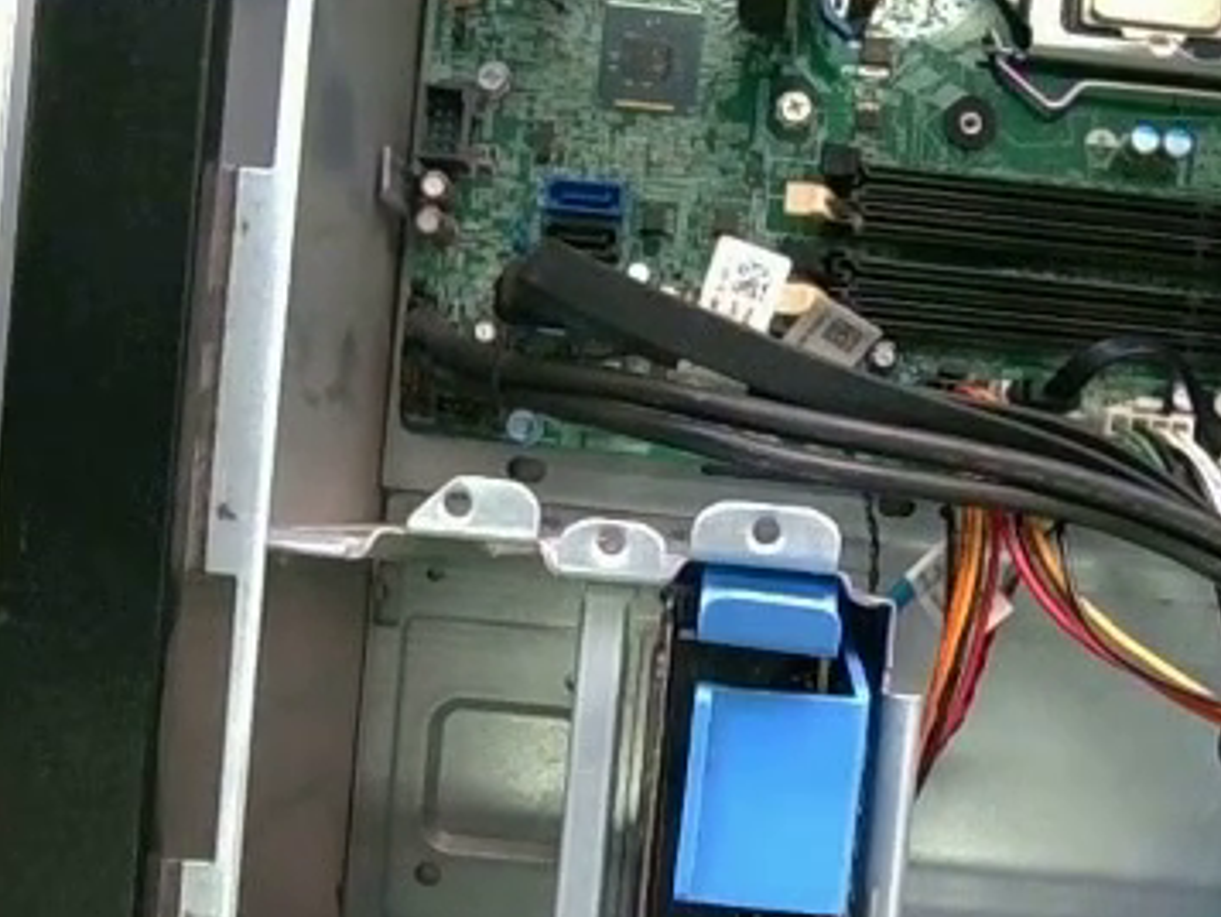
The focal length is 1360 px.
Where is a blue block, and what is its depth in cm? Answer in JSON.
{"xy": [778, 761], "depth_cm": 16.0}
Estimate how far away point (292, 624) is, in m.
0.249
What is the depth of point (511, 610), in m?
0.312
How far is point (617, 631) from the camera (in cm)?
16.3
